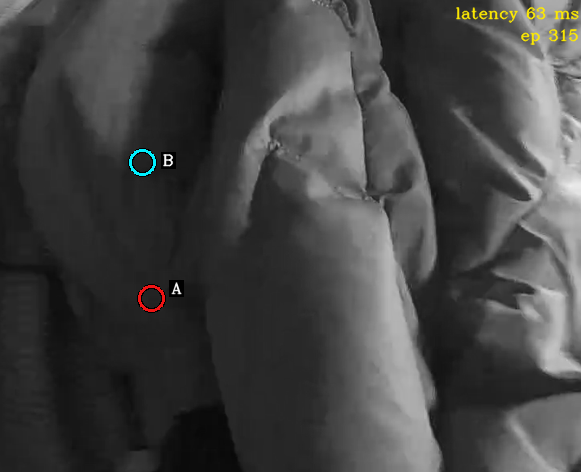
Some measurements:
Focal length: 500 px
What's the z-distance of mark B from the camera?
~11.2 centimetres
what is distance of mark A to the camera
~11.5 centimetres
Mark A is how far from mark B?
~3.1 centimetres
